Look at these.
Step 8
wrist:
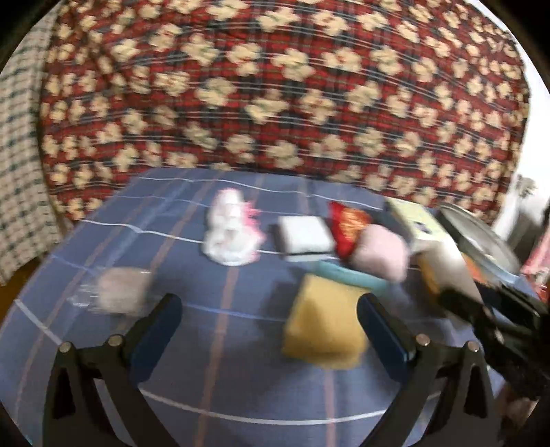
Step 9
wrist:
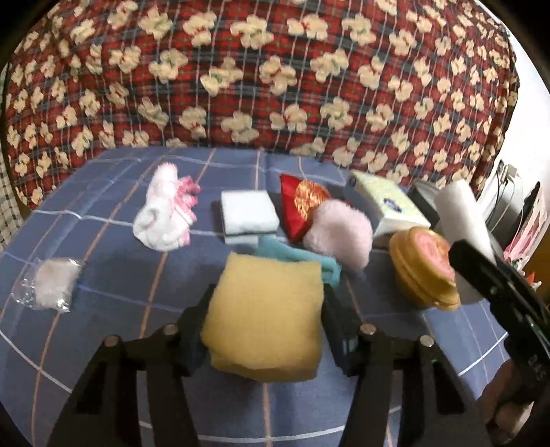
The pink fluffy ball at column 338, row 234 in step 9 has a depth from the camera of 19.4 cm.
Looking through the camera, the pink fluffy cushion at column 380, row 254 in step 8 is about 21.8 cm away.
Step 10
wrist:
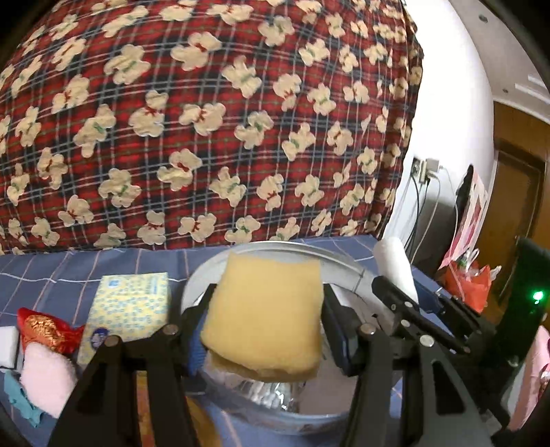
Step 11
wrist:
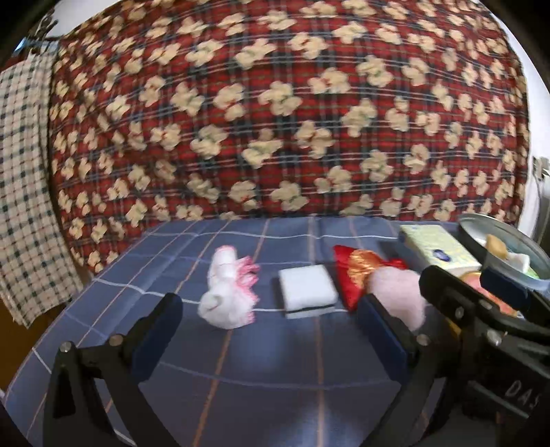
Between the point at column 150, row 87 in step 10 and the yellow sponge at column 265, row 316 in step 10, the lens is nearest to the yellow sponge at column 265, row 316 in step 10.
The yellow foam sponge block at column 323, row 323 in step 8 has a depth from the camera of 13.5 cm.
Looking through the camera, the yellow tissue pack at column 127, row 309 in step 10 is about 16.4 cm away.
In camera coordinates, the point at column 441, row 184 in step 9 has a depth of 50.5 cm.
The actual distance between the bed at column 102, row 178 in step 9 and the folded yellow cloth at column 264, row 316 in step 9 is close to 34.7 cm.
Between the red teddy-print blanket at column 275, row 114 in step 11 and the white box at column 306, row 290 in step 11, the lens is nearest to the white box.
